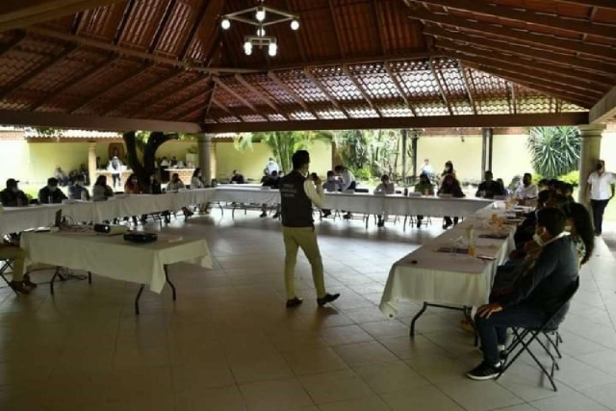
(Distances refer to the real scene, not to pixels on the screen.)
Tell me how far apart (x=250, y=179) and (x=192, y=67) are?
1161cm

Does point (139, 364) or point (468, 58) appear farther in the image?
point (468, 58)

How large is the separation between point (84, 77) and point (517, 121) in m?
8.92

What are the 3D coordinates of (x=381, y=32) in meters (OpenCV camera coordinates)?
(1.37, -3.22, 9.29)

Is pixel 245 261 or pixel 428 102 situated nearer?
pixel 245 261

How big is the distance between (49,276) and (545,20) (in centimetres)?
667

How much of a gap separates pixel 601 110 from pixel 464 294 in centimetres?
571

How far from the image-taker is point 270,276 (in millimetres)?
6766

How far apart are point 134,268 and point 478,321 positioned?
3.29m

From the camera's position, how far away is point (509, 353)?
3.96 meters

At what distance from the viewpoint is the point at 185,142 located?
24.0 meters

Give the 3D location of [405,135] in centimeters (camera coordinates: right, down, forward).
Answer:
(304, -219, 1554)

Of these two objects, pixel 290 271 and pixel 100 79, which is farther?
pixel 100 79

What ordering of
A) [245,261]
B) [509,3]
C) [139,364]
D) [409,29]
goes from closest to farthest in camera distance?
[139,364], [509,3], [245,261], [409,29]

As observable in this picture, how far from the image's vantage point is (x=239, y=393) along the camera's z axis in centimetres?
349

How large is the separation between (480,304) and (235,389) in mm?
1931

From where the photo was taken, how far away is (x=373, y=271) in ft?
22.9

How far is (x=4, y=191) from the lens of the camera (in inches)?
341

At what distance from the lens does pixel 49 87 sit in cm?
989

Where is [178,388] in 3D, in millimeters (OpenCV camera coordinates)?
(-923, 1303, 3561)

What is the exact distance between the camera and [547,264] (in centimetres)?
341

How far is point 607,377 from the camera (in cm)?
368

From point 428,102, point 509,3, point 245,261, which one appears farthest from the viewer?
point 428,102
